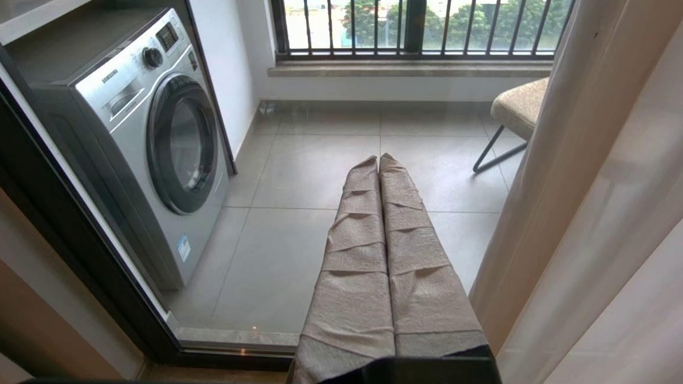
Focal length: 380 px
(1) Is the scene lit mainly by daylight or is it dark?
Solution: Mainly by daylight
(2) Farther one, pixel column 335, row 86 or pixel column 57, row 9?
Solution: Pixel column 335, row 86
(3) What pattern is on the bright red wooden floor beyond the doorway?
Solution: The floor there isn't red wood; it is covered in plain grey tiles.
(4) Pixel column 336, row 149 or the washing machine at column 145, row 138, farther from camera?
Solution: Pixel column 336, row 149
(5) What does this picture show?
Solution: A gripper with two fingers wrapped in greyish-brown material points toward a tiled balcony-like area with a front-loading washing machine on the left, a barred window ahead, and a chair and curtain on the right.
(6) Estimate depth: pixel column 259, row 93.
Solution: 2.03m
